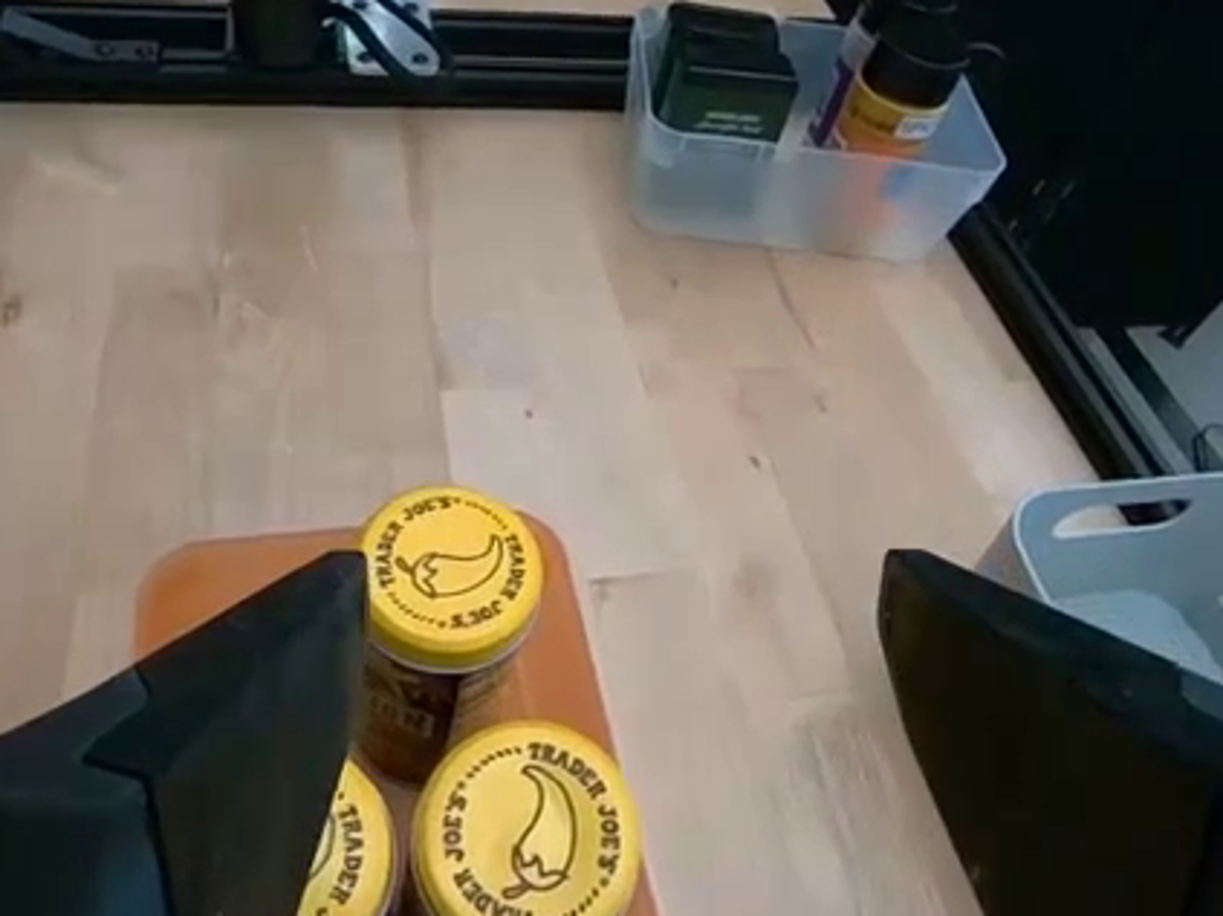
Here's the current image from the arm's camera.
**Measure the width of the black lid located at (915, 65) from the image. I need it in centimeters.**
4.2 centimetres

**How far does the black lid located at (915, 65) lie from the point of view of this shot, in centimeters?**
43.1 centimetres

